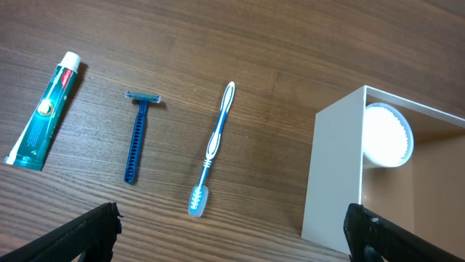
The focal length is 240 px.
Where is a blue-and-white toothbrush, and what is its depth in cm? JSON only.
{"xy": [199, 196], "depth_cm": 27.6}
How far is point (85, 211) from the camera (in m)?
0.266
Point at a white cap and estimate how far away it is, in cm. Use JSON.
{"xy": [71, 59], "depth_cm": 28.6}
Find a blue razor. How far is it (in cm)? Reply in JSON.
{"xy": [146, 98], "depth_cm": 29.8}
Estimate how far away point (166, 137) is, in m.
0.307
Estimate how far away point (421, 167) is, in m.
0.365
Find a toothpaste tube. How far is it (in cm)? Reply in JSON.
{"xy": [27, 153], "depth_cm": 26.0}
